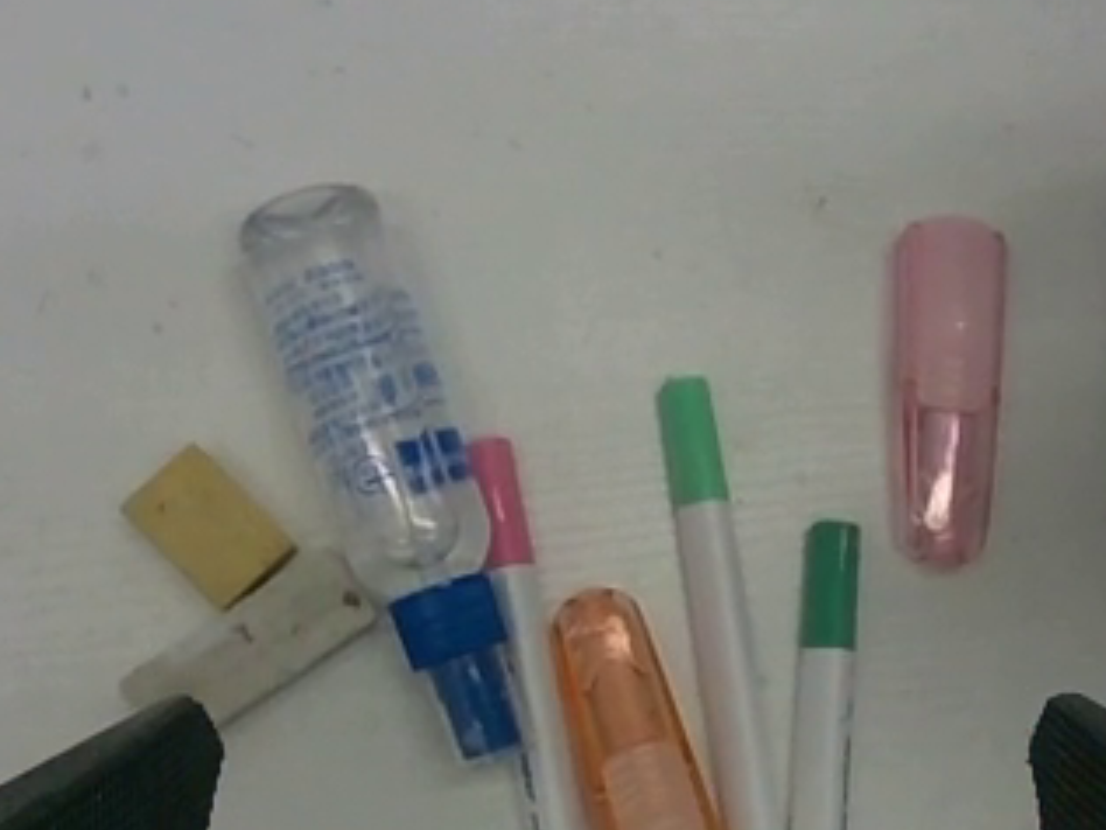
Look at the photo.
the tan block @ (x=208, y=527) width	2 cm
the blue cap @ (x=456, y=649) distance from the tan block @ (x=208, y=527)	6 cm
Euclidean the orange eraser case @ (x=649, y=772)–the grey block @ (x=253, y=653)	9 cm
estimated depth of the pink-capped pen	30 cm
